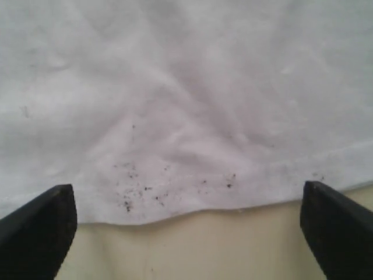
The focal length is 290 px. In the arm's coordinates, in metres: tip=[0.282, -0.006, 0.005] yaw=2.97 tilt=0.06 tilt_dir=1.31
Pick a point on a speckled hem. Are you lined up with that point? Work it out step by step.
Speckled hem: pixel (175, 204)
Going straight down, the gripper lands at: (189, 181)
Offset right in the image ~ -0.006 m
Offset up in the image ~ -0.011 m
Image right, in the arm's axes = (cos(yaw), sin(yaw)) = (cos(2.97), sin(2.97)) = (-0.985, 0.171)
Image up, in the arm's axes = (-sin(yaw), cos(yaw)) = (-0.171, -0.985)
Move = offset right * image right + offset up * image up = -0.006 * (-0.985, 0.171) + (-0.011) * (-0.171, -0.985) = (0.008, 0.010) m
Target = tip + move = (0.282, -0.006) + (0.008, 0.010) = (0.290, 0.004) m
Length of the move = sqrt(0.008**2 + 0.010**2) = 0.013 m
Lined up (within 0.02 m)? 0.013 < 0.02, so yes
